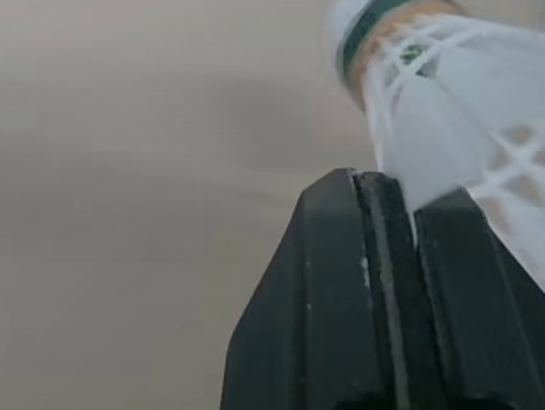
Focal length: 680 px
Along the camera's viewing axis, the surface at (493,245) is 70 mm out.
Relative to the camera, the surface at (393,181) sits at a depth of 79 mm.
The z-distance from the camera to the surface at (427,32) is 110 mm.
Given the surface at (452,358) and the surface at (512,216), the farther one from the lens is the surface at (512,216).
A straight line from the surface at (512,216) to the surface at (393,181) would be 48 mm long.
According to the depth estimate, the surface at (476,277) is 66 mm from the camera.
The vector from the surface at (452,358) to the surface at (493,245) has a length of 15 mm.
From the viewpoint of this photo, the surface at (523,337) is 62 mm away.
